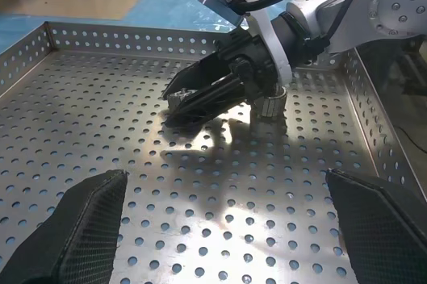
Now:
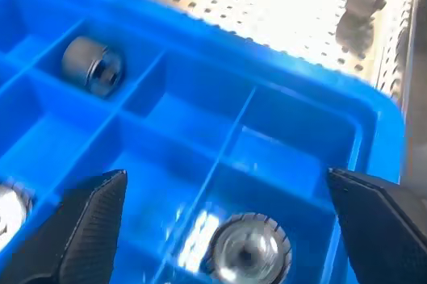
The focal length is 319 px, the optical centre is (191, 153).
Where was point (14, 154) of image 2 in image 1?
out of view
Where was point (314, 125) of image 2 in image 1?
out of view
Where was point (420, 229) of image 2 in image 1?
on the gripper
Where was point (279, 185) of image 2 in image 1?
out of view
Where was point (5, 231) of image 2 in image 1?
out of view
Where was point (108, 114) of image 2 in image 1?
out of view
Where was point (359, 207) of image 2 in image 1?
on the gripper
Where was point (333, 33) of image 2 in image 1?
[340, 250]
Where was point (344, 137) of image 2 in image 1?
out of view
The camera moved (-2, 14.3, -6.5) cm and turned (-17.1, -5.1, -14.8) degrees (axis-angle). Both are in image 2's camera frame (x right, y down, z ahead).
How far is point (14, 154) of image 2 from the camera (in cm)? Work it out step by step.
Match in image 1: out of view, so can't triangulate
Depth ≈ 17.6 cm
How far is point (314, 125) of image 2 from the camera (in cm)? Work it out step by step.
Match in image 1: out of view, so can't triangulate
Depth ≈ 17.1 cm
